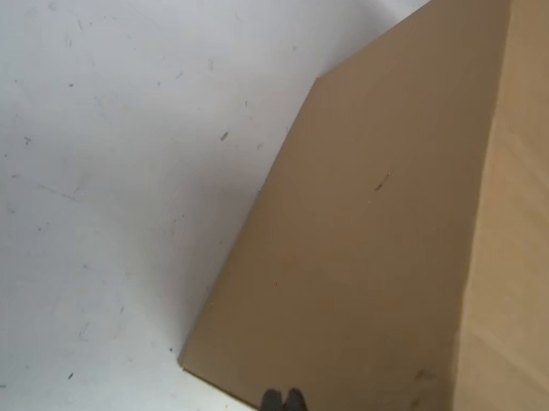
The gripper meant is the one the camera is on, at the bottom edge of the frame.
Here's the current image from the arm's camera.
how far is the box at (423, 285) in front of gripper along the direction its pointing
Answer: ~0.9in
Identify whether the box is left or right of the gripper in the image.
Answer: right
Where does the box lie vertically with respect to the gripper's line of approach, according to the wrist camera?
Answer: 0.7in up
